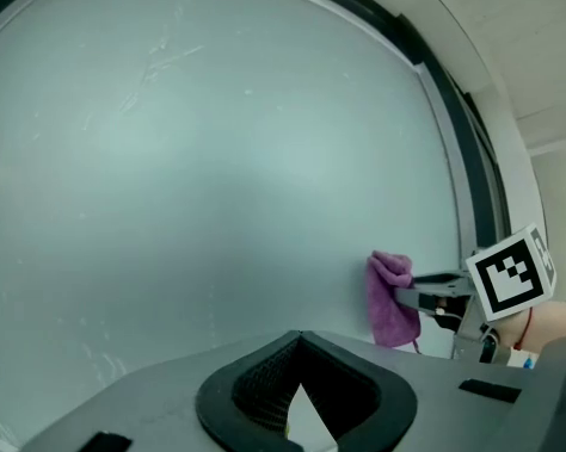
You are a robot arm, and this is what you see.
the camera and the surface at (184, 327) less than 11 cm apart? (yes/no) Answer: no
Is the surface at (301, 299) nearer the camera than the surface at (449, 231), or is it the reverse? Answer: surface at (301, 299)
What is the distance between the camera and the surface at (168, 279) in cm? Leave out the unit. Answer: 16.1
How far is the surface at (449, 231) from the surface at (168, 279) in cm? Leave out the unit. Answer: 64.5
Guess how far the surface at (179, 192) is from the lens. I need it in cm. Leave out the unit. Answer: 17.9
